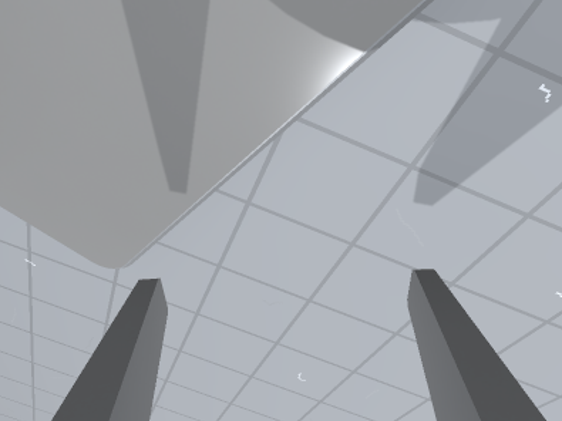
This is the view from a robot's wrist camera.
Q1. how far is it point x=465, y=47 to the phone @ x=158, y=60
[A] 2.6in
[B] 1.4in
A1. A

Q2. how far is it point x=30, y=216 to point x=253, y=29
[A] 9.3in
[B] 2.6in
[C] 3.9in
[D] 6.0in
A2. C

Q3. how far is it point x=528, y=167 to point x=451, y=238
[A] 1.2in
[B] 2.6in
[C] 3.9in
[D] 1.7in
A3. A

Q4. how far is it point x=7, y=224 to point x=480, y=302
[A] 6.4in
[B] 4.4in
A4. A

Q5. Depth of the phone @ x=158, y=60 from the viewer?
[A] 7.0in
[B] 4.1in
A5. B

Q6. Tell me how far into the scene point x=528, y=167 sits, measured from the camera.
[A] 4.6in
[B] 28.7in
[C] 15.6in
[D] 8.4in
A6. A

